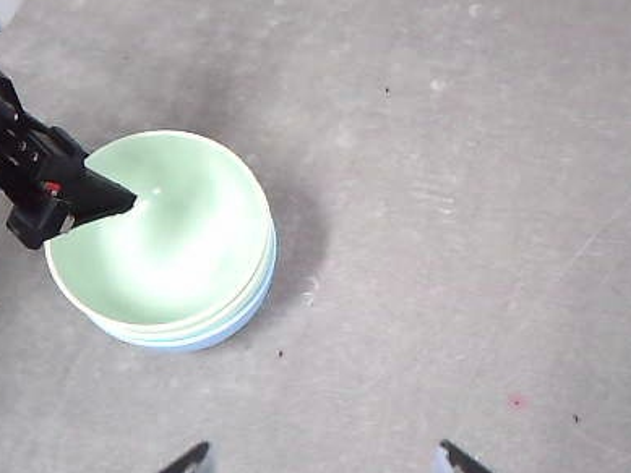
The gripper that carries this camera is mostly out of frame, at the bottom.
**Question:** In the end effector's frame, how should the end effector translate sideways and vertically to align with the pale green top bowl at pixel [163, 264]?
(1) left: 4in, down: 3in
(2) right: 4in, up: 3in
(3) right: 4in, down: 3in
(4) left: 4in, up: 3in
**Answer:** (1)

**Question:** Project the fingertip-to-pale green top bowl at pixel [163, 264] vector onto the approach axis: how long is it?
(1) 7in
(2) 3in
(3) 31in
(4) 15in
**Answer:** (4)

